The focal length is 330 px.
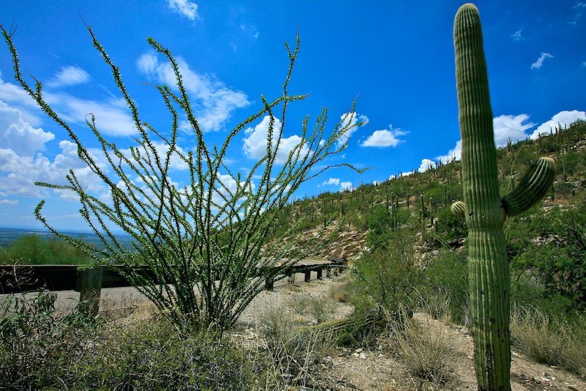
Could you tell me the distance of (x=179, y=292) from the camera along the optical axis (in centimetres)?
311

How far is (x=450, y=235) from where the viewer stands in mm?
13406

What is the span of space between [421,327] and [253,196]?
11.4 ft

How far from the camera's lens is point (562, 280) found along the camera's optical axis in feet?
19.7

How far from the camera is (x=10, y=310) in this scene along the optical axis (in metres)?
2.72

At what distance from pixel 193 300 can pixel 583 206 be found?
8.35 metres

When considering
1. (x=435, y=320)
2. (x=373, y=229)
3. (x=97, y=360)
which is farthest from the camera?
(x=373, y=229)

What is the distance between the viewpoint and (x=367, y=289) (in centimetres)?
626

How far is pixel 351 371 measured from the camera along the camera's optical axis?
4.02 metres

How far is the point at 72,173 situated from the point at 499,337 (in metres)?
4.35

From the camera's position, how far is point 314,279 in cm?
1324

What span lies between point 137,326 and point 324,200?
111ft

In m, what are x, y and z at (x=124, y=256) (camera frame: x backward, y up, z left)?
(-3.20, -0.60, 1.64)

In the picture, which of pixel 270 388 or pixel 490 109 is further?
pixel 490 109

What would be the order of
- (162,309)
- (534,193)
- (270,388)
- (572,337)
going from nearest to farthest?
(270,388) → (162,309) → (534,193) → (572,337)

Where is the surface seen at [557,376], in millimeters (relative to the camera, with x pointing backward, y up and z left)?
(-4344, -2388, -3488)

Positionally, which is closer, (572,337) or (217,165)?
(217,165)

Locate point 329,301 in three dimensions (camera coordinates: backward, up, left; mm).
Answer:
(-7676, -2484, -861)

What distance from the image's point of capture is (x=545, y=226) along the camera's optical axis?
21.9 ft

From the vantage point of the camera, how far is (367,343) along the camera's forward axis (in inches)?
195

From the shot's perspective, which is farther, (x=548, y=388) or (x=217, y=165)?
(x=548, y=388)

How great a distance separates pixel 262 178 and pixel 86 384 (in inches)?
82.5

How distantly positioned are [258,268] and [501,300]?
2.58 metres
